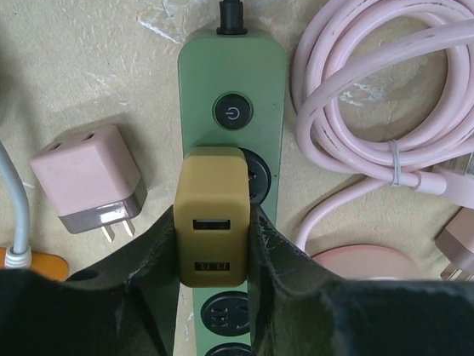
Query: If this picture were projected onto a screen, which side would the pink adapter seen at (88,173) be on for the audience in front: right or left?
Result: left
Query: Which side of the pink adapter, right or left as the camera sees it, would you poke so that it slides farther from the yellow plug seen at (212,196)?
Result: right
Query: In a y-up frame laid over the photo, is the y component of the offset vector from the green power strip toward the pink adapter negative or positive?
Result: negative
